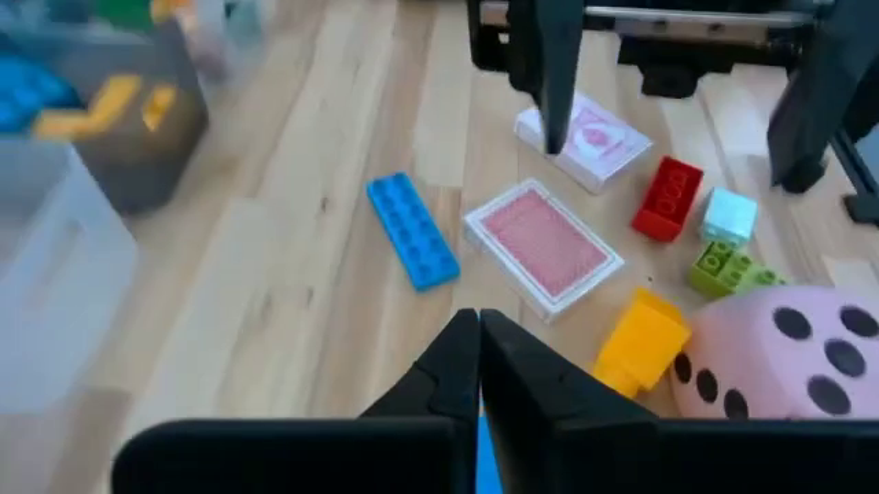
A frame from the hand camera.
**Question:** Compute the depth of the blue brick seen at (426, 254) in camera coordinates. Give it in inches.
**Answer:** 11.8

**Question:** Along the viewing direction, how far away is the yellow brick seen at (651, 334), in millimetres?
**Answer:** 239

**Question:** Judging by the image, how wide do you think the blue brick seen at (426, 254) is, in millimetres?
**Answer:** 32

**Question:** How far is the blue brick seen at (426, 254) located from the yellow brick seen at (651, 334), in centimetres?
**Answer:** 14.4

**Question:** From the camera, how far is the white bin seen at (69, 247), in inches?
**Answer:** 9.5

